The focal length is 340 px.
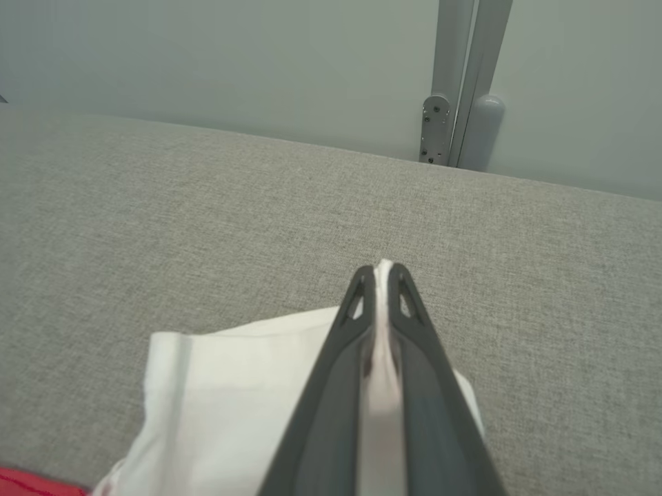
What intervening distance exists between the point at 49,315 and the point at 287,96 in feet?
1.444

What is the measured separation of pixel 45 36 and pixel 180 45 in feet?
0.905

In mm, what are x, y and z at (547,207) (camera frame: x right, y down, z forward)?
(125, -23, 183)

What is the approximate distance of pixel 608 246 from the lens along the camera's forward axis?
0.161m

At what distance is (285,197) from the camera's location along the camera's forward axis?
20.2cm

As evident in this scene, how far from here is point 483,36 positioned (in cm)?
35.5

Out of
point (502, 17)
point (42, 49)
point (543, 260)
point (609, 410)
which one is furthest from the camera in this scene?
point (42, 49)

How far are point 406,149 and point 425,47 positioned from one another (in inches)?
6.18

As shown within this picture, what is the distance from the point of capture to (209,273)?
17.1 cm

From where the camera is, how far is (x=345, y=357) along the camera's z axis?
72 mm

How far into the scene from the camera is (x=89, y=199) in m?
0.215

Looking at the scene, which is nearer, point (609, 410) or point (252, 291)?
point (609, 410)

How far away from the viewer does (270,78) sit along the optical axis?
501 millimetres

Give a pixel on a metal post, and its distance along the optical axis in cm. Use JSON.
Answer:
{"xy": [470, 83], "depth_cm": 40.6}

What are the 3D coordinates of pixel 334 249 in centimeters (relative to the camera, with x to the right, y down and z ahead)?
(0.2, 0.1, 17.2)

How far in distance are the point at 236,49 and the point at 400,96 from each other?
0.238 metres

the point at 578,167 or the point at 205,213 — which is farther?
the point at 578,167

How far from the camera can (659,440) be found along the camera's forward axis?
10.7 cm
